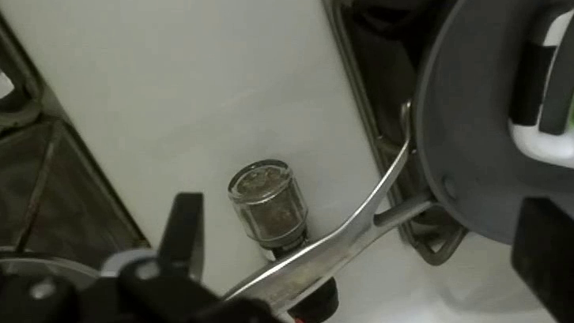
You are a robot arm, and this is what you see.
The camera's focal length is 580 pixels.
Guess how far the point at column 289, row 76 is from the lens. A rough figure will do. Approx. 0.36 m
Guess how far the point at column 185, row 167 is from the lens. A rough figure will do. Approx. 0.37 m
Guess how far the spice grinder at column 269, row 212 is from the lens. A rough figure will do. Approx. 0.36 m
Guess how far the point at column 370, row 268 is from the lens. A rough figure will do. Approx. 0.45 m
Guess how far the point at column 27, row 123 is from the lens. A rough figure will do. Approx. 0.33 m
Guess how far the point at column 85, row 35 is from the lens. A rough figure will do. Approx. 0.32 m
